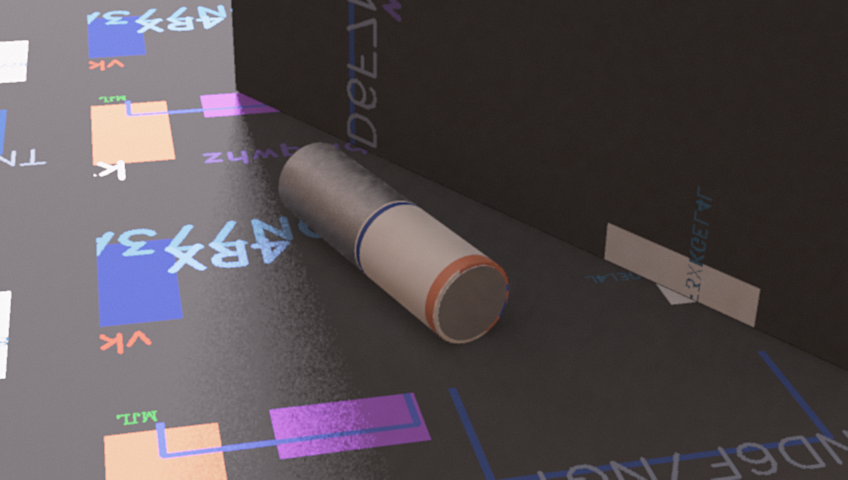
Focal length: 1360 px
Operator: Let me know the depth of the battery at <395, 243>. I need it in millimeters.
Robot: 276 millimeters
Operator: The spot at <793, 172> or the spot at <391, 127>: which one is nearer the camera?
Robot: the spot at <793, 172>
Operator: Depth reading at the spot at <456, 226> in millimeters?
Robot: 316 millimeters
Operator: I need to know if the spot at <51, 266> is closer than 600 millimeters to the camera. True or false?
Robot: true
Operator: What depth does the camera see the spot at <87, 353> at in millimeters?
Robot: 267 millimeters
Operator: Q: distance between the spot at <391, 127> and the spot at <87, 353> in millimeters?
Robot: 106 millimeters
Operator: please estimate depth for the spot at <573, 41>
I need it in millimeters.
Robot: 287 millimeters
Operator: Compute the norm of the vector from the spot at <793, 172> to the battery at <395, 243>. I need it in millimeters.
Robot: 79 millimeters
